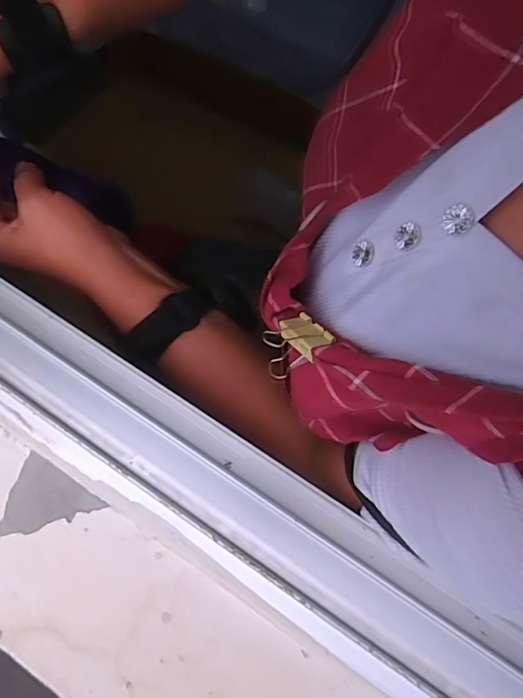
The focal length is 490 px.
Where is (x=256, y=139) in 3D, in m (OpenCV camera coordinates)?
(-0.013, -0.556, 1.295)

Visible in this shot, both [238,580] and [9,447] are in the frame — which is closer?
[238,580]

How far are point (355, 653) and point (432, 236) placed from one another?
207 mm

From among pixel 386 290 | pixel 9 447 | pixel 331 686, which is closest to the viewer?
pixel 386 290

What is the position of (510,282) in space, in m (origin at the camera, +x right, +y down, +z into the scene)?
(0.094, -0.025, 0.185)

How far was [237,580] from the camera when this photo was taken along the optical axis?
0.869 ft

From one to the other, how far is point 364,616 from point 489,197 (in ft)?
0.702

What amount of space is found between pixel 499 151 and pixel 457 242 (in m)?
0.036

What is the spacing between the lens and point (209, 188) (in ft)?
4.367

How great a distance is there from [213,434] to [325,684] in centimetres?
14.4

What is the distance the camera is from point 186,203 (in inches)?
52.29

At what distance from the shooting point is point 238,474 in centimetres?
27.3

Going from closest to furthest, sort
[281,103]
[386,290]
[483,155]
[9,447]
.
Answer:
[483,155], [386,290], [9,447], [281,103]

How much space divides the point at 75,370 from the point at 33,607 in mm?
134

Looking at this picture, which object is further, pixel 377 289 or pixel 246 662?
pixel 246 662

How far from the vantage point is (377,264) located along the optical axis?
227 millimetres

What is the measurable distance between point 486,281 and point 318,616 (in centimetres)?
18.3

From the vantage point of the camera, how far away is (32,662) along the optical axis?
0.869 feet

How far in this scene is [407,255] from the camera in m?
0.214

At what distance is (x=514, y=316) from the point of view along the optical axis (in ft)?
0.596

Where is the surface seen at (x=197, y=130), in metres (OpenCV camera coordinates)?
(-0.163, -0.558, 1.250)

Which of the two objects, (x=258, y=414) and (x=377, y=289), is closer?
(x=377, y=289)

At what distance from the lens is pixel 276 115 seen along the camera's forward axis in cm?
127.1
